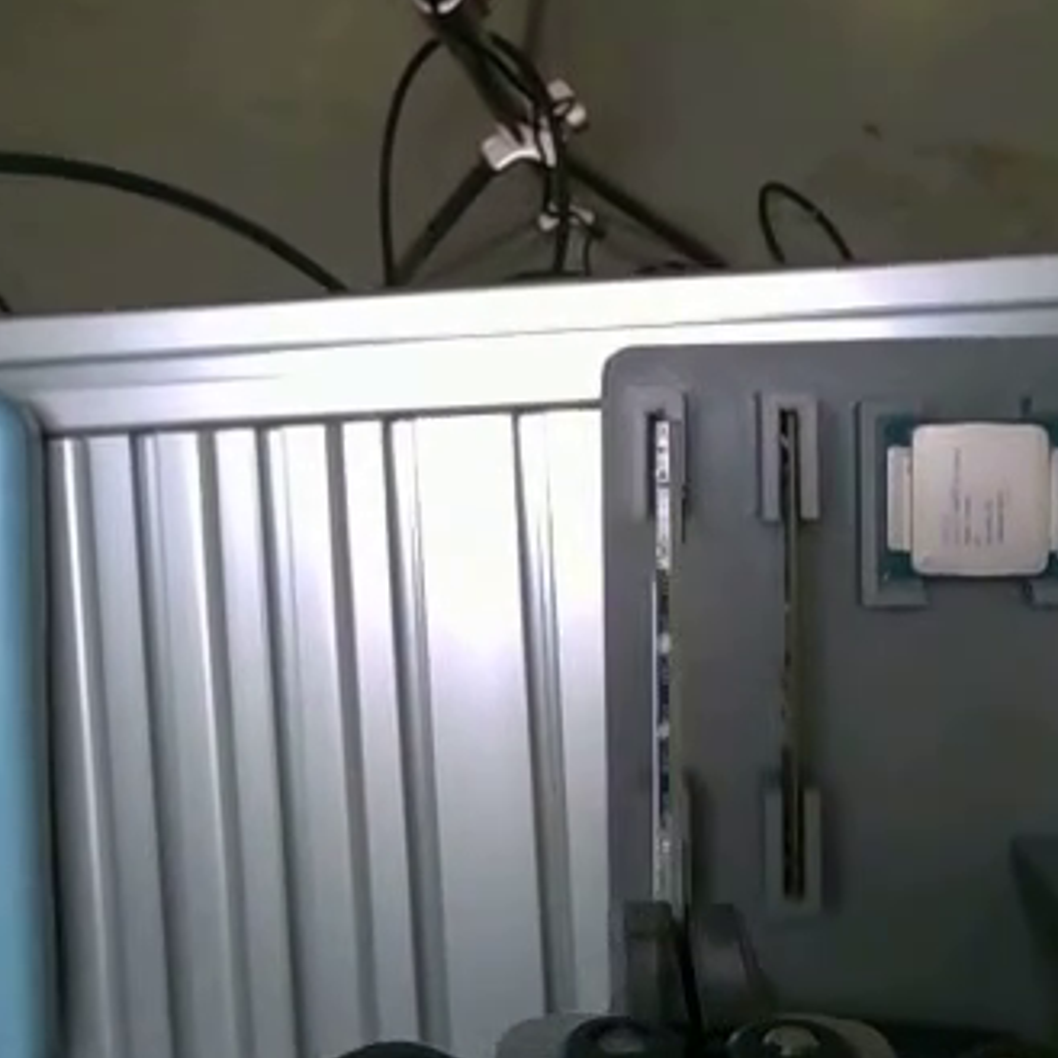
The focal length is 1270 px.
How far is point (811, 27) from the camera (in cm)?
121.3
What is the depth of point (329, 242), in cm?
122.7
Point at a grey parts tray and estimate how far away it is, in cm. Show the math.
Location: (969, 712)
Opposite edges: (974, 342), (974, 1021)
Apparent size = 1021 - 342 = 679 px
Real size ≈ 19.8 cm
Depth = focal length × real size / apparent size = 1270 × 19.8 / 679 = 37.0 cm
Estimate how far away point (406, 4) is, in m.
1.22
